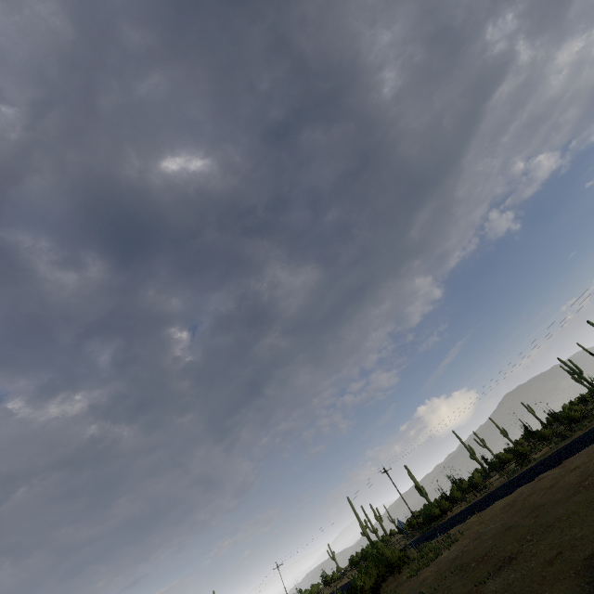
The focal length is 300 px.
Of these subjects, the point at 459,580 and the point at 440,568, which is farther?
the point at 440,568

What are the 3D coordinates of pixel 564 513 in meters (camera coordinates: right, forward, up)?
(10.73, 11.90, -8.68)

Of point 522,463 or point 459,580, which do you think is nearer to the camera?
point 459,580

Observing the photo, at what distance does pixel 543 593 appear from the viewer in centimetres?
797

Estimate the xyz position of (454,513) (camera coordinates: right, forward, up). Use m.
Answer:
(18.09, 34.16, -24.92)

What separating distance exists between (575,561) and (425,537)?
28.7 meters

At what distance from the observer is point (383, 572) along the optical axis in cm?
2198

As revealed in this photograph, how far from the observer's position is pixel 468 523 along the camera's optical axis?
22.2m

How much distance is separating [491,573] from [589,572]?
5.66 meters

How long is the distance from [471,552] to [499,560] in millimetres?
4599

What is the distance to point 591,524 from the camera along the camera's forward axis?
9570 mm

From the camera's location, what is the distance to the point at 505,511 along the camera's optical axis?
719 inches

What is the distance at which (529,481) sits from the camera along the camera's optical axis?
68.9 ft

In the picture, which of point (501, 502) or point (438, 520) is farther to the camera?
point (438, 520)

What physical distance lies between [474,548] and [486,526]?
115 inches

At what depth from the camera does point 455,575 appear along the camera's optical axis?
46.7 ft

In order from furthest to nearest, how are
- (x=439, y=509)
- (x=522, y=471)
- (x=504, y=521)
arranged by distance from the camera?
(x=439, y=509), (x=522, y=471), (x=504, y=521)

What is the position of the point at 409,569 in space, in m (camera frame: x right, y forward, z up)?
(7.46, 19.64, -18.01)

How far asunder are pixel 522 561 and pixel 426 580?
350 inches

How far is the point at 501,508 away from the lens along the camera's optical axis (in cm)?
1973

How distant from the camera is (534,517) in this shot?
1408cm

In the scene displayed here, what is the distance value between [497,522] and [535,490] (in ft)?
10.6

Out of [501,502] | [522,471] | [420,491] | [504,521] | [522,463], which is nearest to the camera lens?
[504,521]
